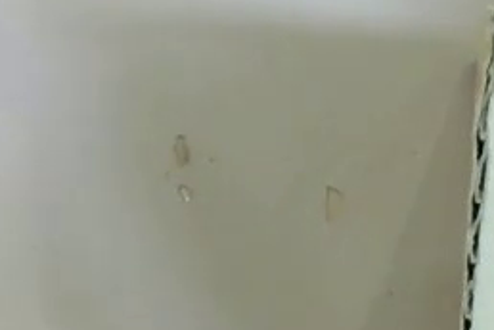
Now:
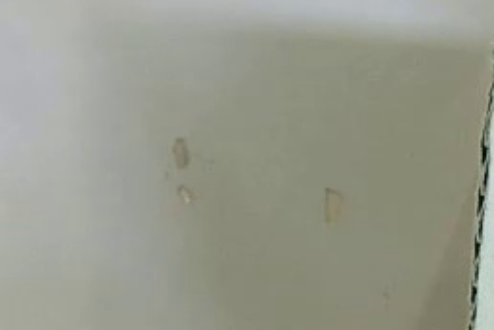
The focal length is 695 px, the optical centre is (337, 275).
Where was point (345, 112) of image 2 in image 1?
[343, 113]
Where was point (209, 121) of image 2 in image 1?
[209, 121]
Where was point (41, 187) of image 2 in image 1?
[40, 183]
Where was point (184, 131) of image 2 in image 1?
[184, 130]
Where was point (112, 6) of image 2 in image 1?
[114, 5]
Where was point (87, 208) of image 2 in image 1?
[86, 205]
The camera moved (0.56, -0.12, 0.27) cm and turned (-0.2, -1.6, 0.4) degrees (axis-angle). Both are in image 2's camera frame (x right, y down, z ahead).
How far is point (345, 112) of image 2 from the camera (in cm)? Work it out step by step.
Match in image 1: (343, 113)
Lens distortion: small
Without the rotation = (343, 113) rotated by (0.2, 1.6, -0.4) degrees = (361, 110)
Disparity in x = 361 − 345 = 16 px
Pixels from centre = 361 − 337 = 24 px
Depth = (focal length × move right − pixels from centre × move ahead) / disparity = (695 × 0.56 − 24 × 0.27) / 16 = (389.2 − 6.48) / 16 = 382.72 / 16 = 23.9 cm
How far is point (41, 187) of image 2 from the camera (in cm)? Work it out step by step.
Match in image 1: (40, 183)
Lens distortion: too large to triangulate
Depth ≈ 22.3 cm
